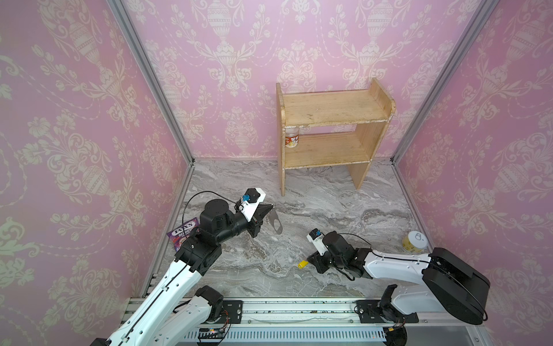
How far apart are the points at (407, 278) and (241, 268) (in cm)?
58.1
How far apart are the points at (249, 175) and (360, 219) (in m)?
0.602
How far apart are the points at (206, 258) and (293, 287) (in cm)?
43.6
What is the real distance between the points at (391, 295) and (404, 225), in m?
0.411
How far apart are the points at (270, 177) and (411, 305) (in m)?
0.788
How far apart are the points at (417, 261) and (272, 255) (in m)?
0.533
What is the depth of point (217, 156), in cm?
127.2
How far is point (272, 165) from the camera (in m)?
1.213
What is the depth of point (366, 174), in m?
1.011
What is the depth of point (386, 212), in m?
1.010
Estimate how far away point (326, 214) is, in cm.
100.5
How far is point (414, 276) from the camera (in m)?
0.494
